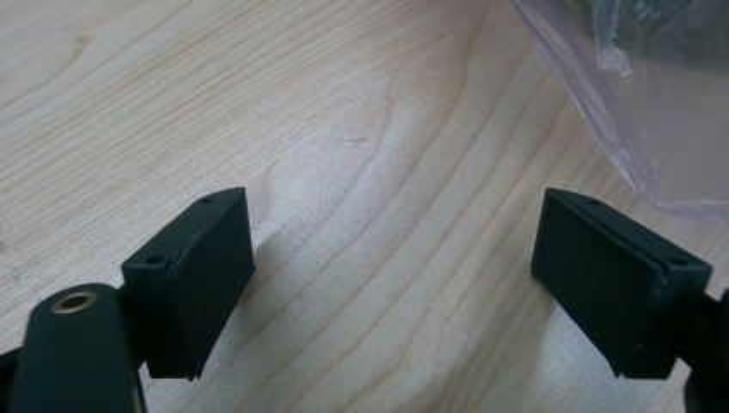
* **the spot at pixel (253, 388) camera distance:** 89 mm.
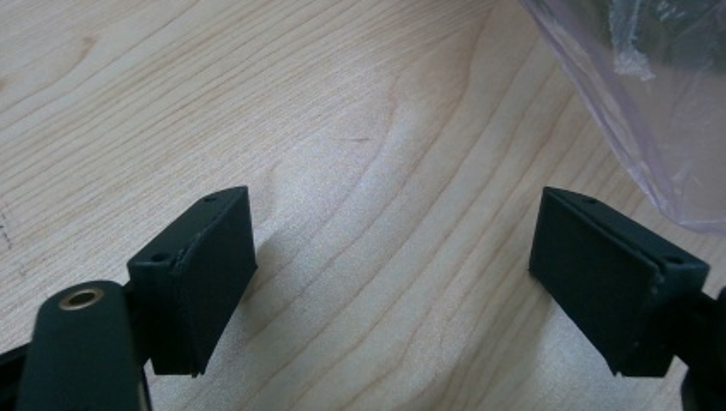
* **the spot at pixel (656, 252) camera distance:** 61 mm.
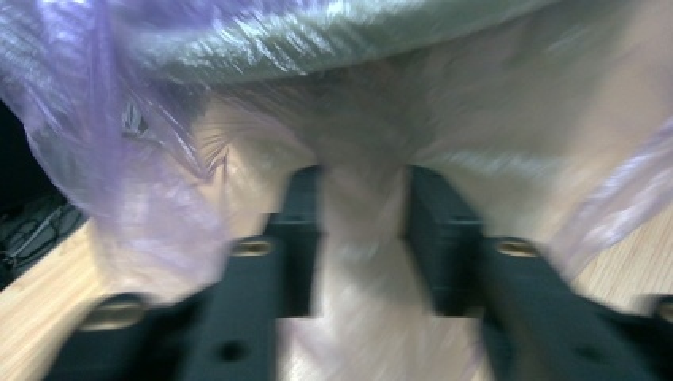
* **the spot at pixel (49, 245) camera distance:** 1405 mm.
